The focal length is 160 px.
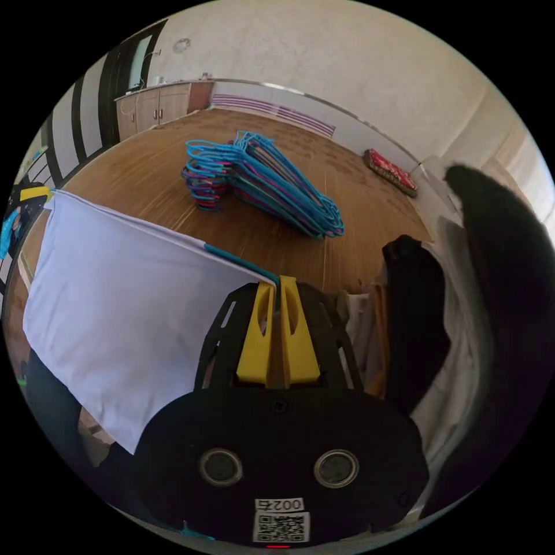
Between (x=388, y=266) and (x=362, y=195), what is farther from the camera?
(x=362, y=195)

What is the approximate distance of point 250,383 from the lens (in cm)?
5.9

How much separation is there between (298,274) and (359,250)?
0.852ft

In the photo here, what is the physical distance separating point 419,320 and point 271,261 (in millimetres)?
295

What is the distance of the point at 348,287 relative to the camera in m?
0.392

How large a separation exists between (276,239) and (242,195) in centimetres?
15.8

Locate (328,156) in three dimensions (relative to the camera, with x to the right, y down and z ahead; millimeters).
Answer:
(341, -854, 893)

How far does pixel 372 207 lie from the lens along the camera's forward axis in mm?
686

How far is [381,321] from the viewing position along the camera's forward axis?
18.5 cm

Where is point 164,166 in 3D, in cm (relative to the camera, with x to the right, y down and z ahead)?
(-41.1, -41.1, 40.7)

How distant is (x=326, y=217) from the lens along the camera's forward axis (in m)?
0.285

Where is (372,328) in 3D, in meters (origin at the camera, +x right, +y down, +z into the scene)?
(0.145, 0.072, 0.220)

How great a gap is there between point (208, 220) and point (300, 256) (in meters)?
0.242

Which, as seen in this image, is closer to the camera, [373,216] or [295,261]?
[295,261]

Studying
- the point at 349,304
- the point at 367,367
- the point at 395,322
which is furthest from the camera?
the point at 349,304

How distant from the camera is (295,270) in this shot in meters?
0.365

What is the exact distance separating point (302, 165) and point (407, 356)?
0.841 m

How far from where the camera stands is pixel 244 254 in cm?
34.3

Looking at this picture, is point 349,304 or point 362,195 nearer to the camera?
point 349,304

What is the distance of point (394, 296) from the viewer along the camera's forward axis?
0.560 ft

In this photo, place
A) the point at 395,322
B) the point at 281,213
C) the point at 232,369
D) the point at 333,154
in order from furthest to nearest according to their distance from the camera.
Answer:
the point at 333,154 > the point at 281,213 > the point at 395,322 > the point at 232,369

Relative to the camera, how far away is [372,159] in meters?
1.092

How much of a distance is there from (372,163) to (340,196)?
101.1cm
